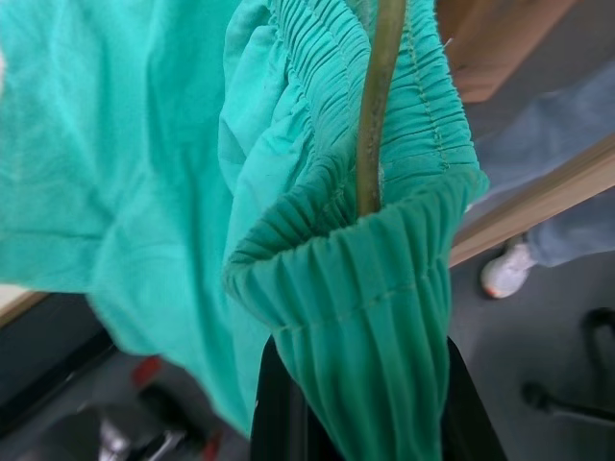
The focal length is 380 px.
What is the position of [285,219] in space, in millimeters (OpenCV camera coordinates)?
(-3, -2, 70)

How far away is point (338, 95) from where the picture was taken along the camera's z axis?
0.324 feet

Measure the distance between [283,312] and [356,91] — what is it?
0.060 meters

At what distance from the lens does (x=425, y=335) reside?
0.061 meters

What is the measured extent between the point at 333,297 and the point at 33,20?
25.2 cm

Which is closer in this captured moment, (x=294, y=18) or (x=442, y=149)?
(x=442, y=149)

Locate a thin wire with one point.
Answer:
(378,106)

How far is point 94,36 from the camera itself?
20.2cm

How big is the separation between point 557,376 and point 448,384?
3.741 feet

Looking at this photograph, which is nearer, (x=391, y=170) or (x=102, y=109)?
(x=391, y=170)

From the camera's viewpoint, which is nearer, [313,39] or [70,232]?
[313,39]

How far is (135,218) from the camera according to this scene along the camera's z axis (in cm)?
20.3

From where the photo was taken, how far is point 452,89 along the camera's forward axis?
8.8 centimetres

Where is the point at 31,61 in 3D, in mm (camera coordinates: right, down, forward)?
(-153, -94, 212)

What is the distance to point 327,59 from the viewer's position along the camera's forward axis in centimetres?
10.5

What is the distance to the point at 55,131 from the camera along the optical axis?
0.692 feet

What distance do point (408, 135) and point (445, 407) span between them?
0.182 ft

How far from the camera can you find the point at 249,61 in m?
0.139
